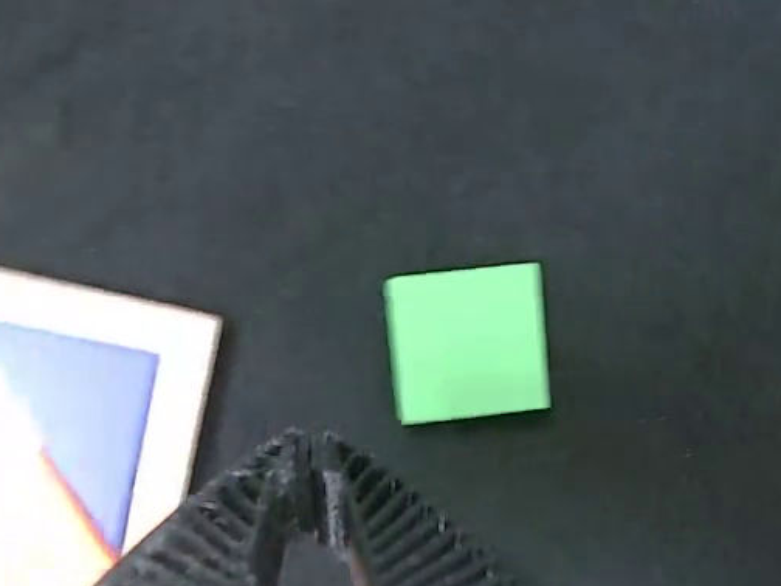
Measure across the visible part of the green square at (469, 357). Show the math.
True span ≈ 3.6 cm
Endpoints: (461, 270), (476, 418)
Span in pixels = √((476 − 461)² + (418 − 270)²) = 149 px
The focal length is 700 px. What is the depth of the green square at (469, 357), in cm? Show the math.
Distance = focal length × true span / span in pixels = 700 × 3.6 / 149 = 16.9 cm
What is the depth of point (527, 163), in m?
0.17
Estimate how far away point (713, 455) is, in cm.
17.9
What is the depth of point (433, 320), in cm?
16.9
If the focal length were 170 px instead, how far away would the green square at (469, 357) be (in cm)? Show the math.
Distance = focal length × true span / span in pixels = 170 × 3.6 / 149 = 4.1 cm
